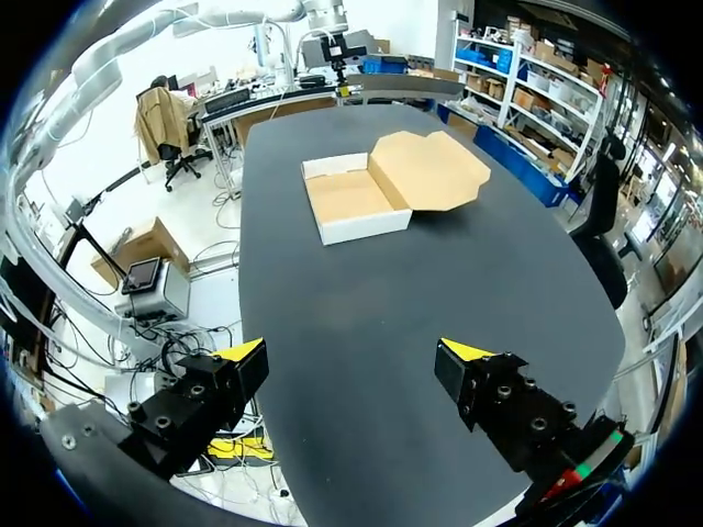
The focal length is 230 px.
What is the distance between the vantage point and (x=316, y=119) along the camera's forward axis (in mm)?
701

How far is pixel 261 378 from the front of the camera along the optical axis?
10.2 cm

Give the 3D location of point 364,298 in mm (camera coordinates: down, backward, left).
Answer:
(44, -297, -13)

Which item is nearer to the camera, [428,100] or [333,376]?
[333,376]

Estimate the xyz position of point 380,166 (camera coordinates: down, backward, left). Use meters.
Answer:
(-0.188, -0.417, -0.052)

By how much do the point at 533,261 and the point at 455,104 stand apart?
3132 millimetres

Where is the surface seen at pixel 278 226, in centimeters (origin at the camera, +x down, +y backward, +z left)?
(-6.3, -37.3, 12.7)

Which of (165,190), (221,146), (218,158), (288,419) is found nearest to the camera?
(288,419)

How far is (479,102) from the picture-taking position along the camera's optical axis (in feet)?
8.088

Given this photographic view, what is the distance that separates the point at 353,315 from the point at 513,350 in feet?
0.746

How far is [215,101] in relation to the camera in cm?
102.6

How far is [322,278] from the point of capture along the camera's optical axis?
314mm

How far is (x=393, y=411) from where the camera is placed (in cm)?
21.2

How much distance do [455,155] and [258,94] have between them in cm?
151.3

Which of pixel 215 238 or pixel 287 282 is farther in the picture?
pixel 215 238

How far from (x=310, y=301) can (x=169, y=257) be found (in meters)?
1.243

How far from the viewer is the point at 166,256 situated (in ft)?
3.294

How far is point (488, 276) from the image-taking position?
0.315 meters

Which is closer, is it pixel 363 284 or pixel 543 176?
pixel 363 284

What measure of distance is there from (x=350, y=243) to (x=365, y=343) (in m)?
0.155

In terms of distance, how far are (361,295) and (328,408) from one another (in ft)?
0.484

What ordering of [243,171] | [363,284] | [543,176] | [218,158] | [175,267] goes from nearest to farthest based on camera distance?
1. [363,284]
2. [243,171]
3. [175,267]
4. [218,158]
5. [543,176]

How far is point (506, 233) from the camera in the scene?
373 mm
